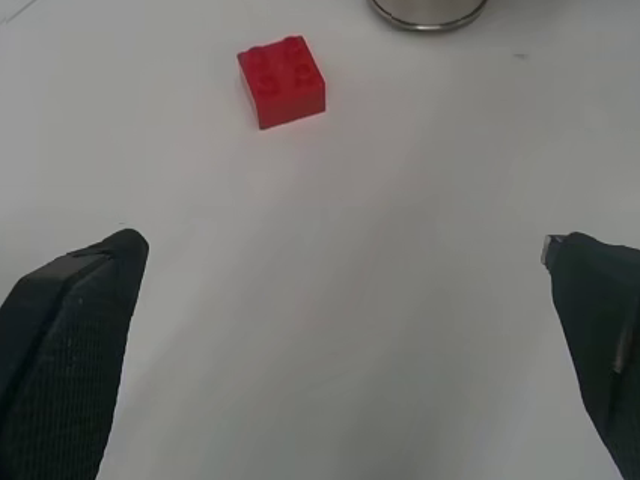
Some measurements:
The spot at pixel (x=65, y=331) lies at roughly 69 mm from the camera.
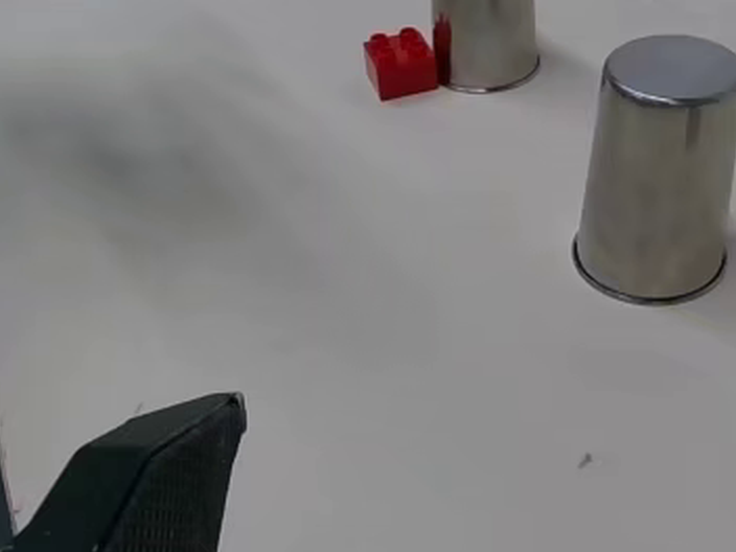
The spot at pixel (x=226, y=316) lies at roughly 316 mm from the camera.
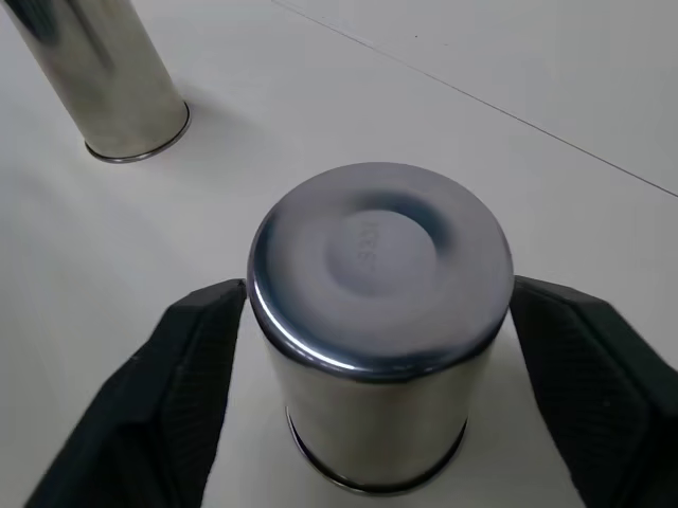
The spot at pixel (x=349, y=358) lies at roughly 69 mm from the camera.
